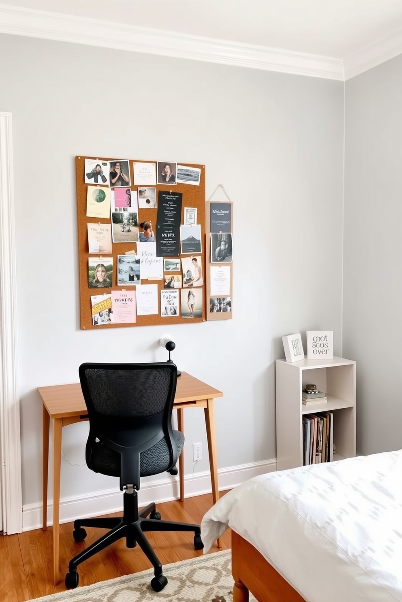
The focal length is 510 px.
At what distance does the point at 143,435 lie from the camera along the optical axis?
7.39 ft

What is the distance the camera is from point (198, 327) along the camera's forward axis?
3.11 metres

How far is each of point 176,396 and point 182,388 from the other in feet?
0.56

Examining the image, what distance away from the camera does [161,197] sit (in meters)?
2.94

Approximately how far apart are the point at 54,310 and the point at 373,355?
6.51ft

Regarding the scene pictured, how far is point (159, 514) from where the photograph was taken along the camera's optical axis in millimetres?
2797

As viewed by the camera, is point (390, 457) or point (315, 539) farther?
point (390, 457)

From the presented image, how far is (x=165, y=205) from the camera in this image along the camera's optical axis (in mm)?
2955

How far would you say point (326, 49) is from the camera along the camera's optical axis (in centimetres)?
316

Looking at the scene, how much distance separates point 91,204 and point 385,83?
75.2 inches

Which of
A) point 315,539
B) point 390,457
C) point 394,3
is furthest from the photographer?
point 394,3

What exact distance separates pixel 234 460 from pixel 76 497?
1.01m

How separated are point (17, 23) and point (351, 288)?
2500 mm

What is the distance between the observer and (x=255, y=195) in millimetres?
3217

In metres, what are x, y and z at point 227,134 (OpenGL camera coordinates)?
(0.16, 1.02, -3.12)

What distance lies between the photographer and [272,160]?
128 inches

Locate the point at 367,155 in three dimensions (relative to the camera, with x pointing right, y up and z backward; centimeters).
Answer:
(106, 93, -326)

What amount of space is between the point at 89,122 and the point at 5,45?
54 cm

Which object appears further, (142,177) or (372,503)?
(142,177)

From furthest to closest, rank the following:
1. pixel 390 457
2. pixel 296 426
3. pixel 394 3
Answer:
pixel 296 426, pixel 394 3, pixel 390 457

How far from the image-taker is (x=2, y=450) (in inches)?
105

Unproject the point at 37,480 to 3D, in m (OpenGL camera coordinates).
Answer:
(-0.89, -0.97, -2.76)

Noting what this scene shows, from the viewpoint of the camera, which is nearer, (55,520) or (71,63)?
(55,520)
